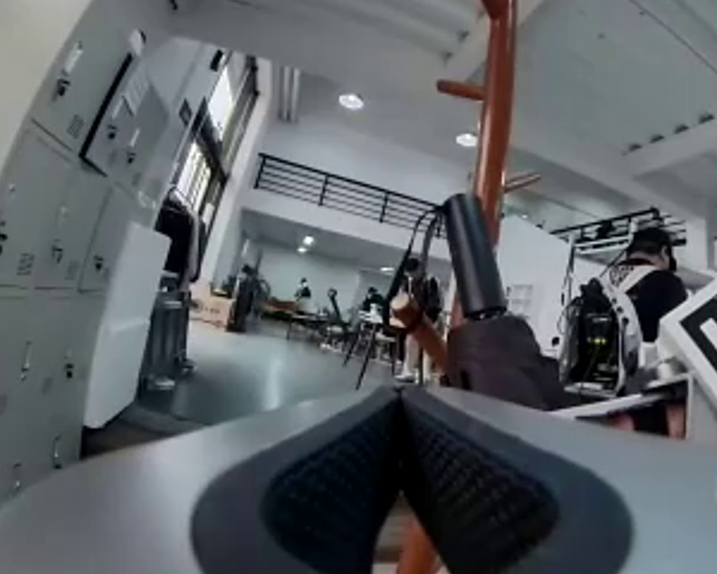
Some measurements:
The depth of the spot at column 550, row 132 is 247 centimeters.
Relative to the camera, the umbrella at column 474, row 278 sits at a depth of 24 centimeters.
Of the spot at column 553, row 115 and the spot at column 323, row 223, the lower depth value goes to the spot at column 553, row 115.
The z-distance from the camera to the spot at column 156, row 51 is 186 centimeters.
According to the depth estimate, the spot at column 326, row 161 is 481 centimeters from the camera.
